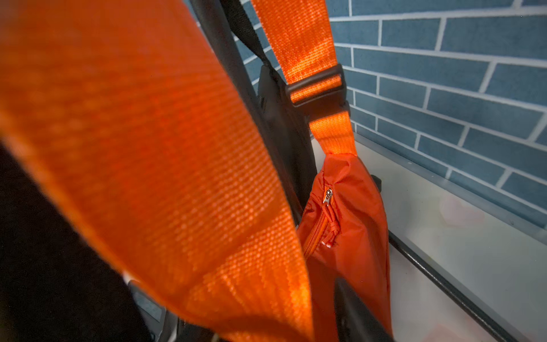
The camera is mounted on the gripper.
What is the remaining forward travel for the fingers to reach the orange strap near (x=295, y=22)?
Around 9 centimeters to go.
I need to line up with the orange strap near (x=295, y=22). How far sideways?
It comes to 1 centimeter to the right.
